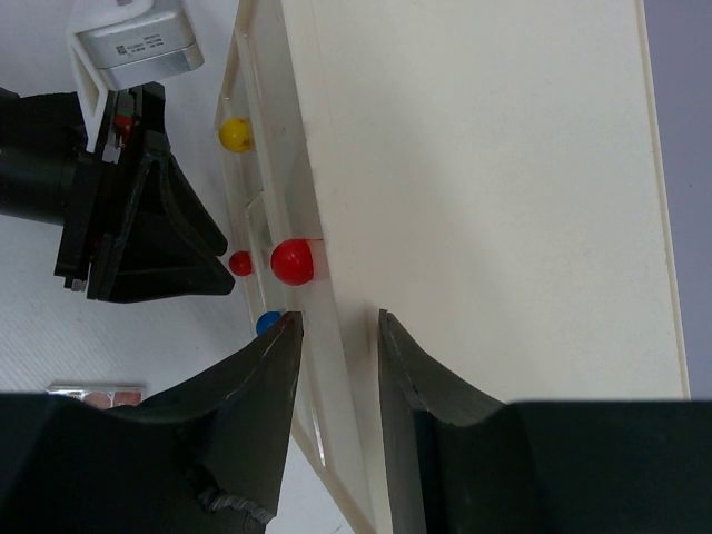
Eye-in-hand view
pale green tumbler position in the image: No pale green tumbler visible
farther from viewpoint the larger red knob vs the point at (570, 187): point at (570, 187)
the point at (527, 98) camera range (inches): 7.0
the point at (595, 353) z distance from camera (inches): 7.8
